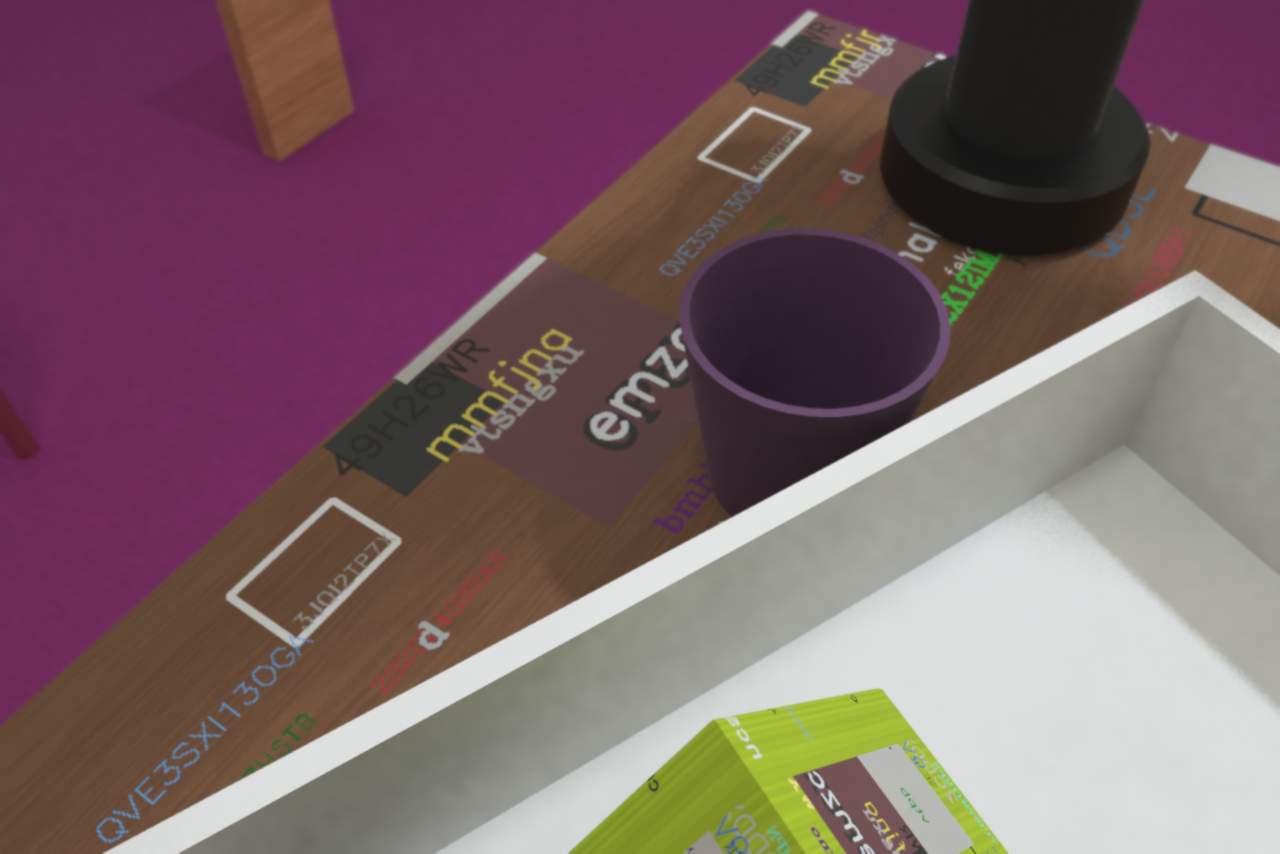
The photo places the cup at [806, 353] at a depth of 15.5 in.
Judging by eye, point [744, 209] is 19.4 in from the camera.
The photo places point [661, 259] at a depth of 18.6 in.
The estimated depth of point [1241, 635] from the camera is 13.9 in.
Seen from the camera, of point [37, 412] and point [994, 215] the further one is point [37, 412].
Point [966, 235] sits 18.4 in from the camera.
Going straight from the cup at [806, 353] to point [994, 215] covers 4.8 in.
